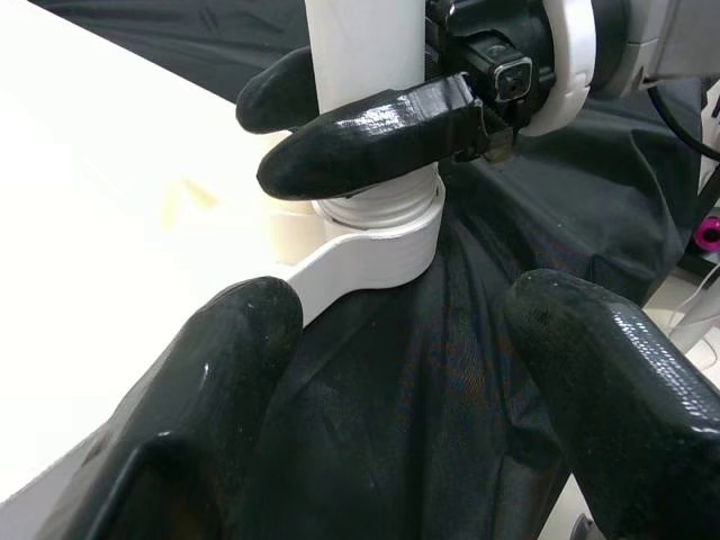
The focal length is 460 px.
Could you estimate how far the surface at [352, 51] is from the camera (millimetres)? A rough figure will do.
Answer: 123 mm
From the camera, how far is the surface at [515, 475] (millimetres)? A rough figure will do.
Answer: 151 mm
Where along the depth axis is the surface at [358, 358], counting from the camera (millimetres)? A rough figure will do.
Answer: 173 mm
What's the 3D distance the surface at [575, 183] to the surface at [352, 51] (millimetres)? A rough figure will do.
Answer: 161 mm
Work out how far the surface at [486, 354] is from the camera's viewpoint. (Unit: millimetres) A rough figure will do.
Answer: 173 mm
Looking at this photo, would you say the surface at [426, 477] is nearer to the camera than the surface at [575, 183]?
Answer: Yes
